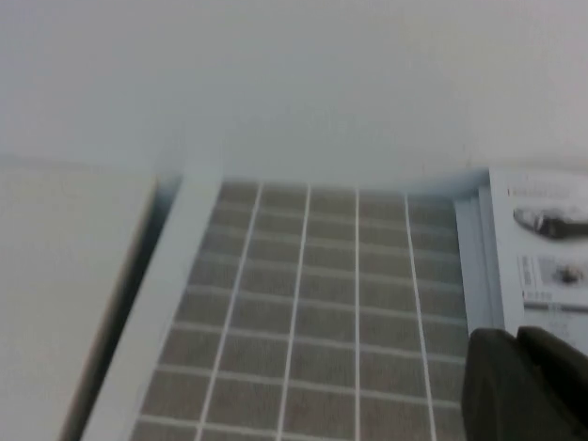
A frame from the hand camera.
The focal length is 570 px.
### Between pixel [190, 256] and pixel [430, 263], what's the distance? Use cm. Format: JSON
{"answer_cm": 22.0}

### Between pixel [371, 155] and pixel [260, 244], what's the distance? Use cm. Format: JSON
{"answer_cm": 15.4}

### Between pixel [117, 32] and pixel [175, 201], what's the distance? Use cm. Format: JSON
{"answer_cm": 16.6}

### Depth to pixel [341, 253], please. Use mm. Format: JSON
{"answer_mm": 529}

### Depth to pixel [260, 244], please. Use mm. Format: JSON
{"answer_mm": 530}

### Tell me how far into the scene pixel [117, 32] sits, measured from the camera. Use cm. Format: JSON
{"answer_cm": 51.2}

